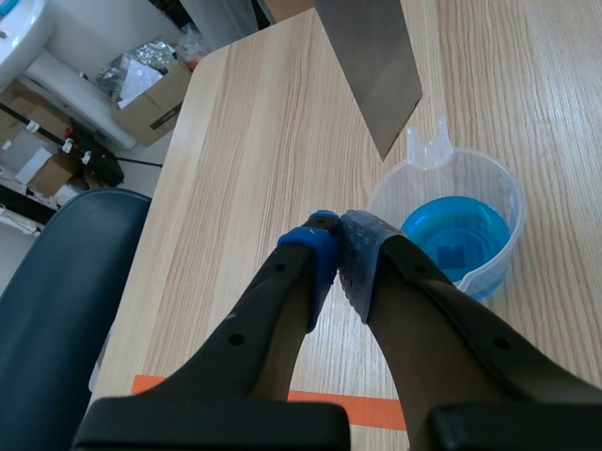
- Identify whichever of the spot at pixel (117, 134) and the spot at pixel (473, 169) lies farther from the camera.
- The spot at pixel (117, 134) is more distant.
- Identify whichever of the spot at pixel (100, 121) and the spot at pixel (305, 154) lies farther from the camera.
- The spot at pixel (100, 121) is more distant.
- Identify whichever of the spot at pixel (166, 309) and the spot at pixel (156, 36) lies farther from the camera.
- The spot at pixel (156, 36) is more distant.
- Estimate how far from the lens the spot at pixel (578, 30) is. Measure in centimeters.
- Roughly 33.0 cm from the viewpoint.
- For the log: distance between the spot at pixel (166, 309) and the spot at pixel (578, 30)? Measure in centimeters.
- The distance is about 49.0 cm.
